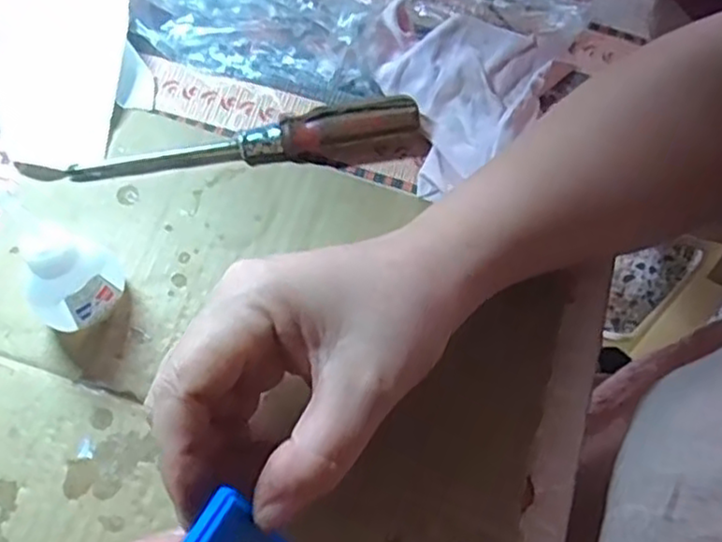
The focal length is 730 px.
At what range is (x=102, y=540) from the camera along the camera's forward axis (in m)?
0.27

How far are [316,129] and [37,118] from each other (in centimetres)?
12.8

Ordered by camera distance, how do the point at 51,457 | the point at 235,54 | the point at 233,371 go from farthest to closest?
1. the point at 235,54
2. the point at 51,457
3. the point at 233,371

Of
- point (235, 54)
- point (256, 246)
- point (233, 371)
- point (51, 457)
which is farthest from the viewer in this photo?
point (235, 54)

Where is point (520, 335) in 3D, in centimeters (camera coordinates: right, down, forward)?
(6.8, 2.8, 31.2)

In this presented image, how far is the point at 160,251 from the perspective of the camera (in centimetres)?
31.4

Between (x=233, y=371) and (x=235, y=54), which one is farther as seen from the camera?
(x=235, y=54)

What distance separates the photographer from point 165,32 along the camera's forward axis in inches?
13.68

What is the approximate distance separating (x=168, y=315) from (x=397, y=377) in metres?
0.12

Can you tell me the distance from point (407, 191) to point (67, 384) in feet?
0.55

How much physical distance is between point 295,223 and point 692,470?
18.4 centimetres

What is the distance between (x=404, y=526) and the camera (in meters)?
0.28

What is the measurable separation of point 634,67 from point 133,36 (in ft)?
0.76

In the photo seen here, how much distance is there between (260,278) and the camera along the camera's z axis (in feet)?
0.74

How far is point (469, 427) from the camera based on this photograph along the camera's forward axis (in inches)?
11.51

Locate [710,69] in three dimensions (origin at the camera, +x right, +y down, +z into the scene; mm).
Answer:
(143, -82, 297)

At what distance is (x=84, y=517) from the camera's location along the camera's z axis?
272 mm

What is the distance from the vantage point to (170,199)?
325mm

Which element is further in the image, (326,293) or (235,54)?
(235,54)

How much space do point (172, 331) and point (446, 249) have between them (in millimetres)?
123

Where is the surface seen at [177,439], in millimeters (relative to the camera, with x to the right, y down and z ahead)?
(-54, 49, 212)

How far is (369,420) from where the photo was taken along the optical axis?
0.22 metres

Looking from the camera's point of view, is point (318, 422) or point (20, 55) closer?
point (318, 422)
